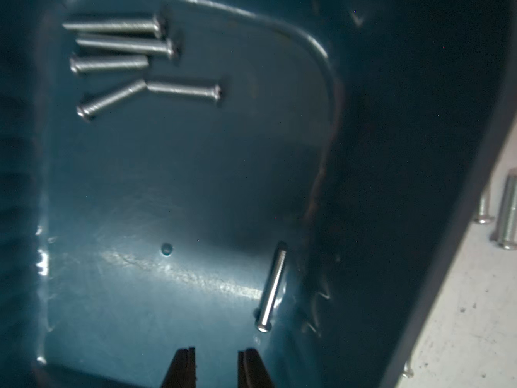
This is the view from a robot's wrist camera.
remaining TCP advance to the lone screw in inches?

1.8 inches

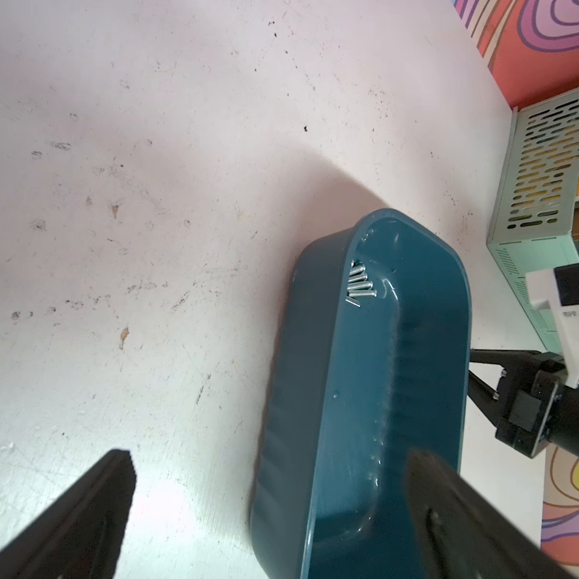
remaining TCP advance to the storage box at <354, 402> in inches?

5.7 inches

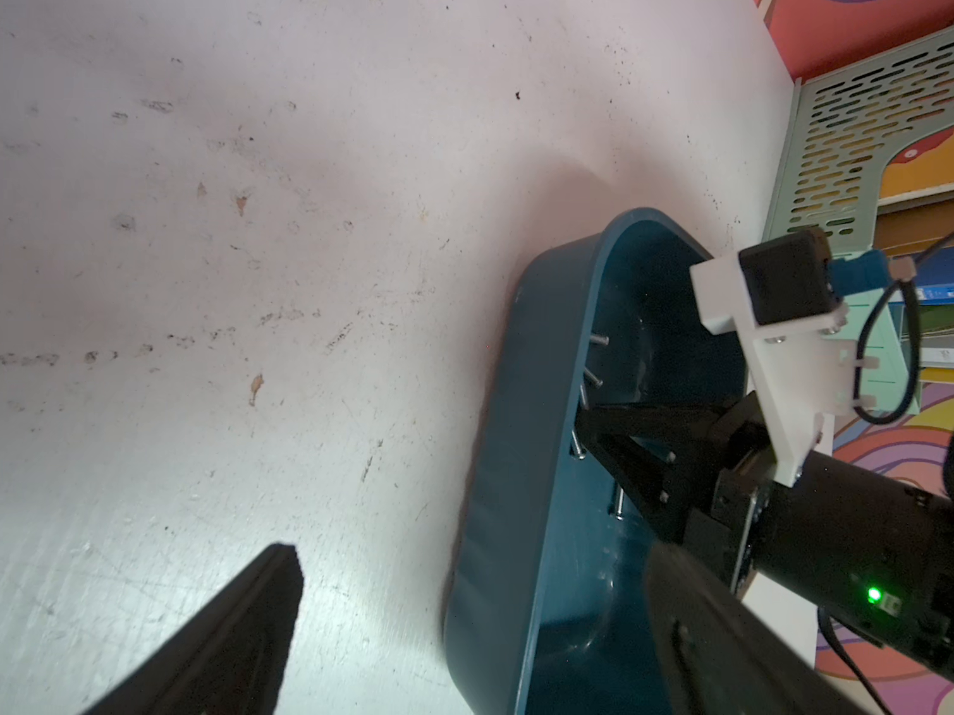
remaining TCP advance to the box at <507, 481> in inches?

3.2 inches

